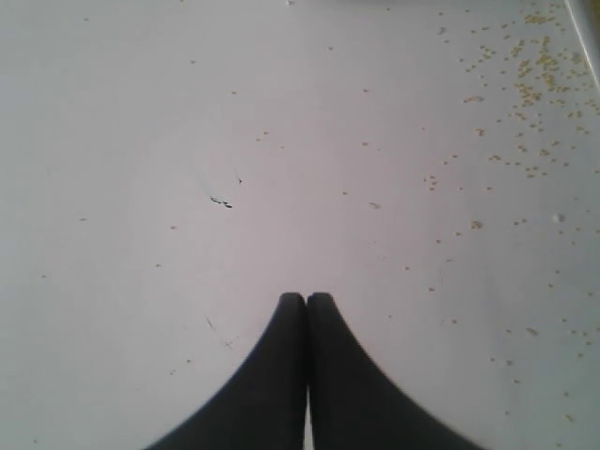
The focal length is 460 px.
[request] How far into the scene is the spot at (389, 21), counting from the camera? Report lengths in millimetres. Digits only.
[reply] 257
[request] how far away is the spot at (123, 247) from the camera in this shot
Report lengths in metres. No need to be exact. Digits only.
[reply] 0.27
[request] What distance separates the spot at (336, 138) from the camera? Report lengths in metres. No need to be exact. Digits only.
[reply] 0.26
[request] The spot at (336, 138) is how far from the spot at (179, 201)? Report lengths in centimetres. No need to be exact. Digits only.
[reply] 10
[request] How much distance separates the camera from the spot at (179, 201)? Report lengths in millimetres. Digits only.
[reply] 268
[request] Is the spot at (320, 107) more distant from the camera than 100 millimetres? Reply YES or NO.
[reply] YES
